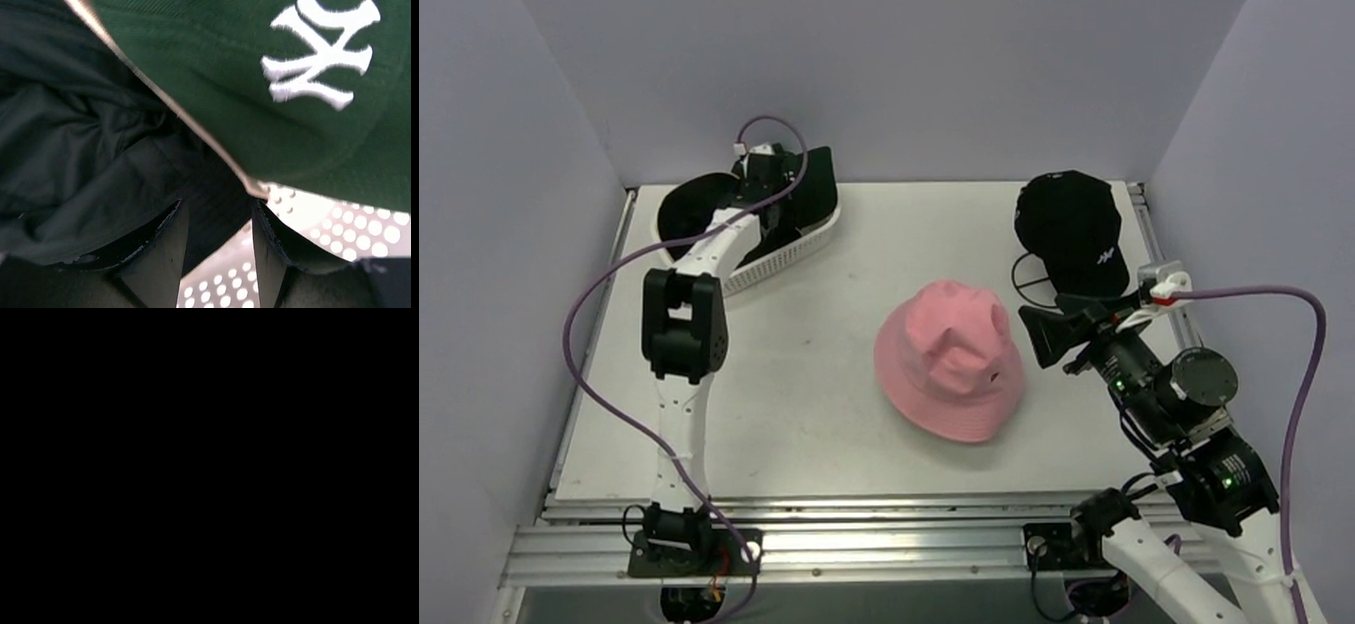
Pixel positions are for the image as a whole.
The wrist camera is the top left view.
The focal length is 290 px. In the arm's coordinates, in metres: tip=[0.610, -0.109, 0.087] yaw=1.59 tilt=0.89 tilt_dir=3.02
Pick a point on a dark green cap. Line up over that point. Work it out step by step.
Dark green cap: pixel (363, 125)
Where the gripper would land: (212, 195)
Offset right in the picture ~ 0.049 m
Offset up in the picture ~ 0.035 m
Picture right, in the arm's axes = (cos(yaw), sin(yaw)) = (cos(1.59), sin(1.59)) = (-0.019, 1.000)
Picture up, in the arm's axes = (-sin(yaw), cos(yaw)) = (-1.000, -0.019)
Move = offset right * picture right + offset up * picture up = 0.049 * (-0.019, 1.000) + 0.035 * (-1.000, -0.019) = (-0.036, 0.048) m
New position = tip + move = (0.610, -0.109) + (-0.036, 0.048) = (0.574, -0.061) m
Distance to move = sqrt((-0.036)**2 + 0.048**2) = 0.060 m
Lined up already (within 0.02 m)? 0.060 >= 0.02, so no
